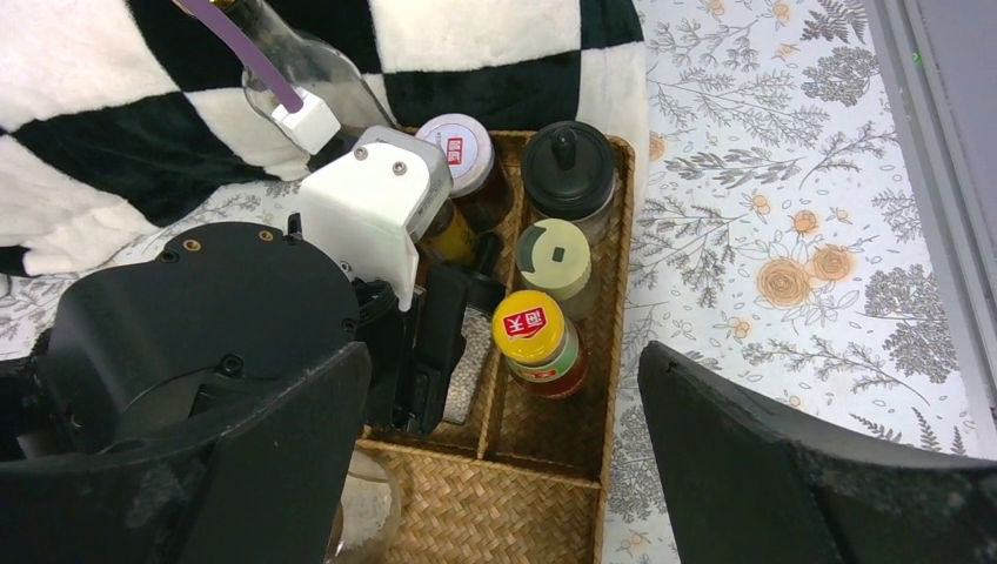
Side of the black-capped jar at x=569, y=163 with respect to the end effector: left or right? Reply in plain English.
Right, judging by the image.
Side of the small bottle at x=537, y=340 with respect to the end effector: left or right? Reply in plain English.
Right, judging by the image.
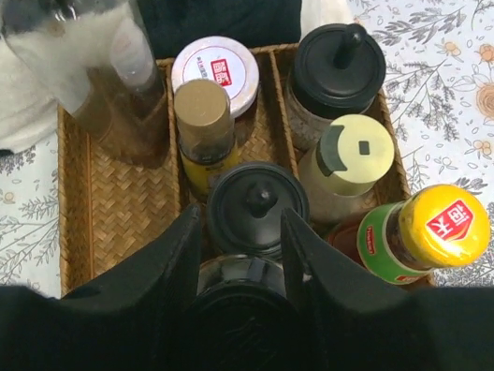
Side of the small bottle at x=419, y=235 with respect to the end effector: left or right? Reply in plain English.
Right, judging by the image.
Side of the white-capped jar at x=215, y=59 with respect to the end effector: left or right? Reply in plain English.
Left, judging by the image.
